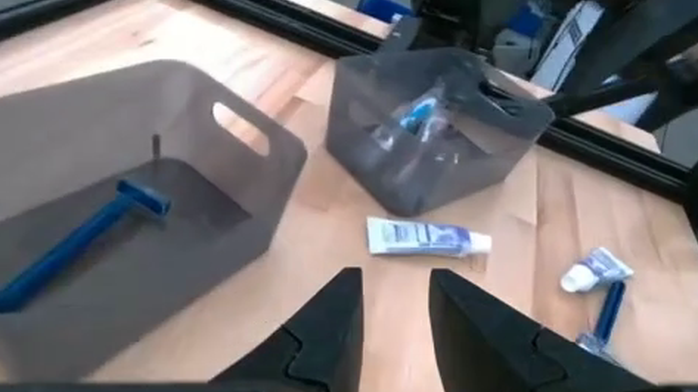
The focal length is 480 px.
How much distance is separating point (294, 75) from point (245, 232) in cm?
29.9

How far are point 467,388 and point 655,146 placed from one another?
0.738 m

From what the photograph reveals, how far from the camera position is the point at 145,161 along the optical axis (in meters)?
0.372

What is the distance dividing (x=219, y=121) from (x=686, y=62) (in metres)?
0.295

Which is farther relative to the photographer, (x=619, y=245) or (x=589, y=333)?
(x=619, y=245)

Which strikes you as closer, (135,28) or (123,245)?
(123,245)

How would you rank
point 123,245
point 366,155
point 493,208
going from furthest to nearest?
point 493,208, point 366,155, point 123,245

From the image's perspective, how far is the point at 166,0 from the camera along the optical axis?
23.40 inches

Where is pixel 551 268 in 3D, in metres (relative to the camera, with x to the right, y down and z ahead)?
(0.178, 0.064, 0.416)

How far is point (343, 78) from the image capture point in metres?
0.405

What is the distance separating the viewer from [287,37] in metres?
0.605

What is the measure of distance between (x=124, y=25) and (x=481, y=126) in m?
0.406

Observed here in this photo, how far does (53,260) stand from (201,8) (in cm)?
42.7

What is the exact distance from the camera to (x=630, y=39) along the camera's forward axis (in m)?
0.204

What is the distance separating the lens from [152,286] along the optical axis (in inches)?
9.45

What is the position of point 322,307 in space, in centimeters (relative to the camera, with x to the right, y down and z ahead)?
(-0.5, 2.0, 8.4)

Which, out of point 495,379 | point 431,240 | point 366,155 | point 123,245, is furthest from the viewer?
point 366,155

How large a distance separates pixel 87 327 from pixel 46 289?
80 millimetres

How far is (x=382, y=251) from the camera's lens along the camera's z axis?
36.9cm

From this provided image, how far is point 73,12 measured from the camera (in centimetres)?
50.9

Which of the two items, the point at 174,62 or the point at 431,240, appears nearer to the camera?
the point at 174,62

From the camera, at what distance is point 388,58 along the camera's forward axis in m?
0.454

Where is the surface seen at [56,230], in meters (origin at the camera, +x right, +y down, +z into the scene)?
(-0.187, 0.022, 0.305)
